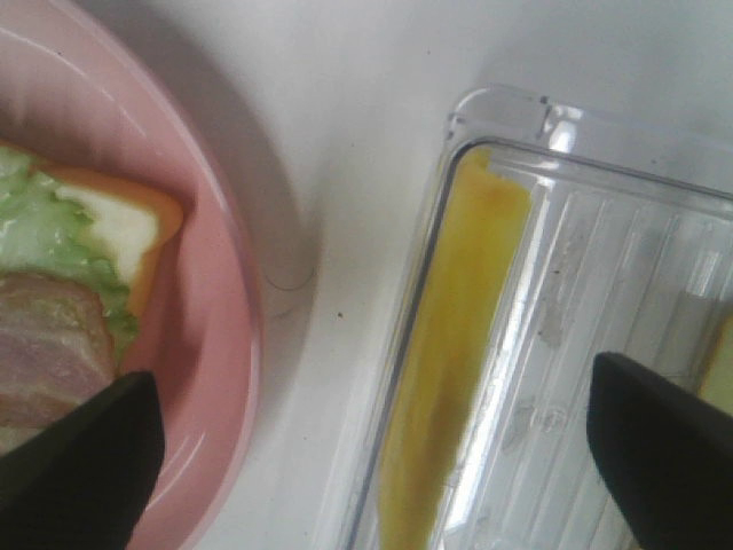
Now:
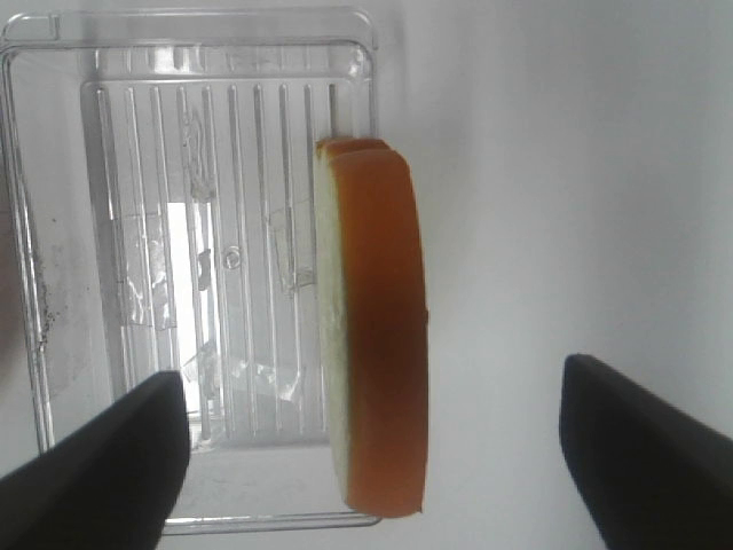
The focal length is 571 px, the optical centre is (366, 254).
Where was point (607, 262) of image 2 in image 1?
out of view
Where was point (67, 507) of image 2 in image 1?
on the gripper
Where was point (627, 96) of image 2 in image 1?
out of view
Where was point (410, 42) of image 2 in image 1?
out of view
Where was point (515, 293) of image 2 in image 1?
out of view
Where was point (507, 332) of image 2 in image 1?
out of view
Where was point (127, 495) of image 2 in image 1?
on the gripper
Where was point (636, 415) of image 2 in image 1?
on the gripper
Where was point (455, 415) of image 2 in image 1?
out of view
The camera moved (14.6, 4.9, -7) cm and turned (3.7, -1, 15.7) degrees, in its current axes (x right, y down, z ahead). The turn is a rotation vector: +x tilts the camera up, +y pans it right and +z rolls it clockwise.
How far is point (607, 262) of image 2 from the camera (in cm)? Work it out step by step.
Match in image 1: out of view, so can't triangulate
Depth by eye ≈ 27.4 cm
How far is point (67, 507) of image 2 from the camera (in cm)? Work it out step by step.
Match in image 1: it moves with the camera, so can't triangulate
Depth by eye ≈ 7.5 cm
